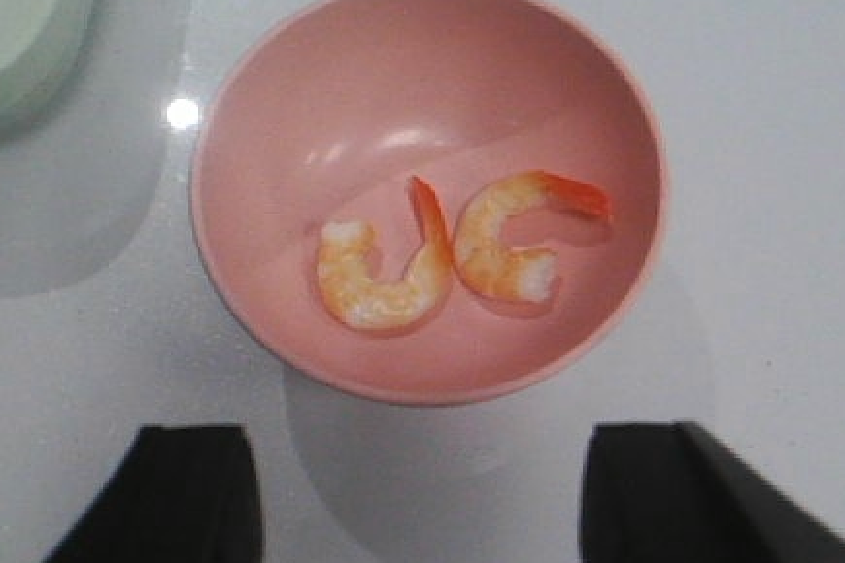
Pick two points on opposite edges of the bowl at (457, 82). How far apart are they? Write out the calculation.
Physical size ≈ 13.6 cm
Opposite edges: (191, 191), (667, 191)
Apparent size = 667 - 191 = 476 px
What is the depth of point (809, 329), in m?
0.314
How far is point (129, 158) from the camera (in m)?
0.347
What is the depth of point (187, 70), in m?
0.360
